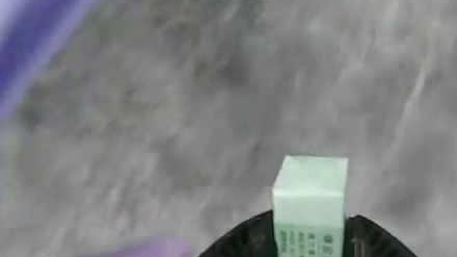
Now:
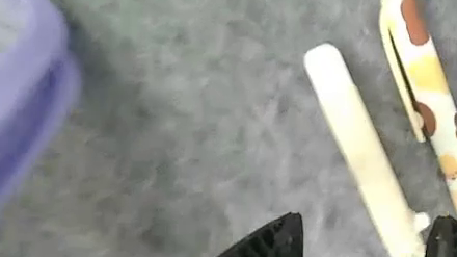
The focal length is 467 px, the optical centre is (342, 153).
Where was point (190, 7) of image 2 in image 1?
out of view
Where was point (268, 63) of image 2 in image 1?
out of view
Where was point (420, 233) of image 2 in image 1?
out of view
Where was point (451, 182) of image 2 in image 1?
out of view
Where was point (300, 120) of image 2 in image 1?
out of view
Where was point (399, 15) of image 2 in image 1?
out of view
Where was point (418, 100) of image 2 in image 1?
out of view
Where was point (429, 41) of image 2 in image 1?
out of view
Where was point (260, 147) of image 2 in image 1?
out of view
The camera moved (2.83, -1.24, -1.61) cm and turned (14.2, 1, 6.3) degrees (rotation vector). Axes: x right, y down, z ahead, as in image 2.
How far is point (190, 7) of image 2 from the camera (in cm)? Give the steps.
Match in image 1: out of view, so can't triangulate
Depth ≈ 14.4 cm
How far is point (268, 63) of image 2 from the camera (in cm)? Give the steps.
Match in image 1: out of view, so can't triangulate
Depth ≈ 14.9 cm
